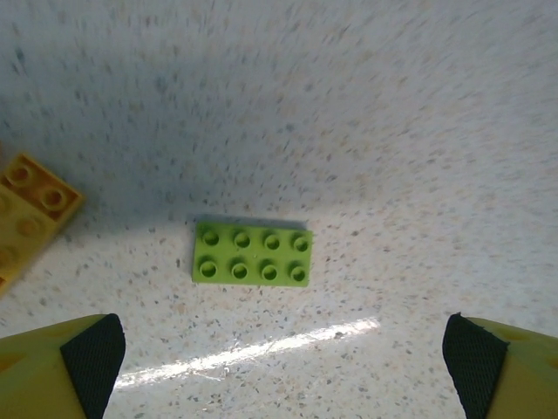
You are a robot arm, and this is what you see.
- dist the light green lego at (253, 254) to the point at (350, 64)? Give it in cm. Round it. Leave out the unit.
= 13
- which one is more distant the point at (132, 403) or the point at (106, 318)
= point at (132, 403)
- Quick one: depth of the point at (211, 365)? Give it in cm. Round it. Leave out the unit.
= 19
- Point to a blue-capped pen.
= Not in this picture
- Point to the orange lego, then give the depth in cm.
= (30, 205), 14 cm
- What's the range from the camera to the counter at (418, 131)? Give it in cm. Round it. Leave out the unit.
= 22
